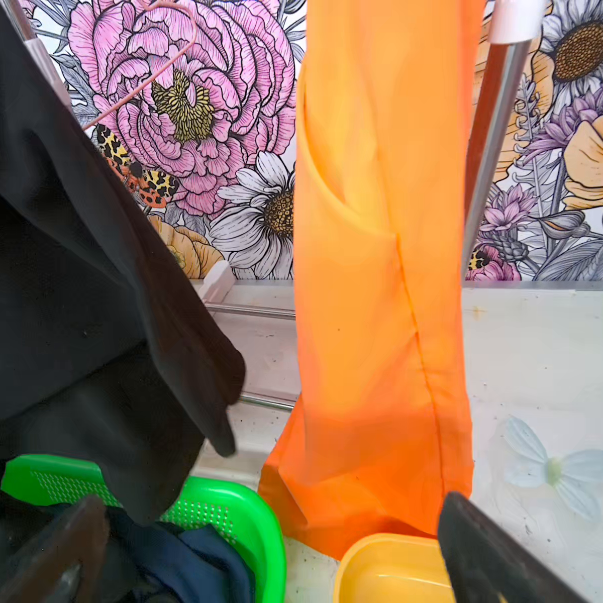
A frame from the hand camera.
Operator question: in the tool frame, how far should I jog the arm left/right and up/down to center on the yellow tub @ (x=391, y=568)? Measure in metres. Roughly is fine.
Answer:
It's 0.11 m to the right and 0.25 m down.
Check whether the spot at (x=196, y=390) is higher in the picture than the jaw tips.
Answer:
Yes.
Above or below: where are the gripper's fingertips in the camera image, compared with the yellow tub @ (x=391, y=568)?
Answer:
The gripper's fingertips appear above the yellow tub @ (x=391, y=568) in the camera image.
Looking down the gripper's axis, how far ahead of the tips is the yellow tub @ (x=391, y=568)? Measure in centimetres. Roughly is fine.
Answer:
The yellow tub @ (x=391, y=568): 12 cm.
